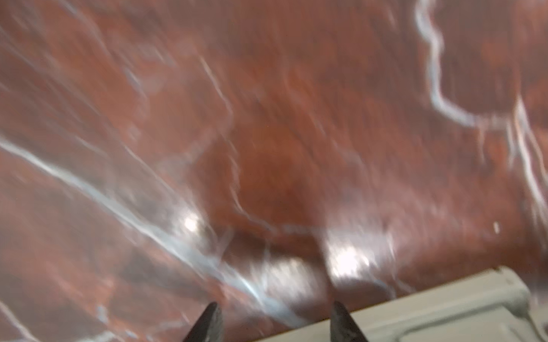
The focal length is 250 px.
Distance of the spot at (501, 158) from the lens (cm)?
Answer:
8.5 cm.
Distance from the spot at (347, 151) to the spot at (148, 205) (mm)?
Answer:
69 mm.
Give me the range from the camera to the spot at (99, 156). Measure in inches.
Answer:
3.2 in.
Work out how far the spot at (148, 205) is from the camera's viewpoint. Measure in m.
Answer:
0.087 m.
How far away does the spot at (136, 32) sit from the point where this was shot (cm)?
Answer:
7.0 cm.
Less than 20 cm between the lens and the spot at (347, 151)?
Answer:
Yep.
